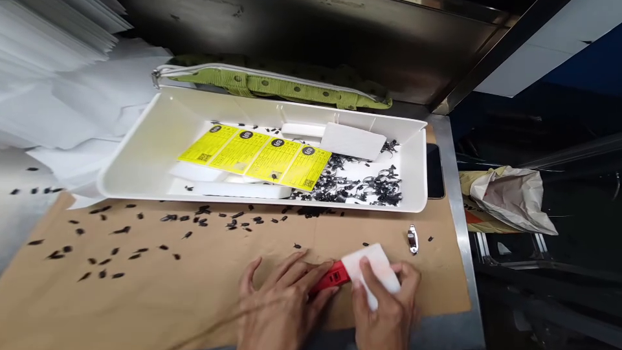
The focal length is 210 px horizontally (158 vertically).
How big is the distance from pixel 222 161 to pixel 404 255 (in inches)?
13.12

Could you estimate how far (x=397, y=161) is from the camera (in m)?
0.37

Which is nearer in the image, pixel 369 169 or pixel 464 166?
pixel 369 169

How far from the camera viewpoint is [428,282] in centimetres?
29.2

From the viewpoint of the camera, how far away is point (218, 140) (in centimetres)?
38.2

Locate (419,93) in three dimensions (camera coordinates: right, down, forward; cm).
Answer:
(22.4, -23.1, 38.9)

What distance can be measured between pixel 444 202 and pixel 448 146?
0.16 meters

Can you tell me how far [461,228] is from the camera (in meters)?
0.32

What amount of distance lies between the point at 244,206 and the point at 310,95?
238 millimetres

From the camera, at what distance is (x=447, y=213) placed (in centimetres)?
33.3

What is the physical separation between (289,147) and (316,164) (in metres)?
0.06

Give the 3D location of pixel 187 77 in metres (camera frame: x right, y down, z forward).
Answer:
(-0.140, -0.157, 0.301)

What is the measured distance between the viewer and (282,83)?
290 millimetres

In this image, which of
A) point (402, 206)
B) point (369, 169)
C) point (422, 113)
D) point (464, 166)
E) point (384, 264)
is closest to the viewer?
point (384, 264)

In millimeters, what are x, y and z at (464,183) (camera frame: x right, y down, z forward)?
(467, 41, 555)

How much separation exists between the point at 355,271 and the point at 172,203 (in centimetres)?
28.9

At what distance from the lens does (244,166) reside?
36.1cm

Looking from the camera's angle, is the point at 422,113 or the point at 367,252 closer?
the point at 367,252

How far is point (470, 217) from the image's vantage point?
708 millimetres

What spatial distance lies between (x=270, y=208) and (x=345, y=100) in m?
0.24

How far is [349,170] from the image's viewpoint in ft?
1.21

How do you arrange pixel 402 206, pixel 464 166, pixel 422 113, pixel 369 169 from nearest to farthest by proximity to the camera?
1. pixel 402 206
2. pixel 369 169
3. pixel 422 113
4. pixel 464 166

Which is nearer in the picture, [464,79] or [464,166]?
[464,79]
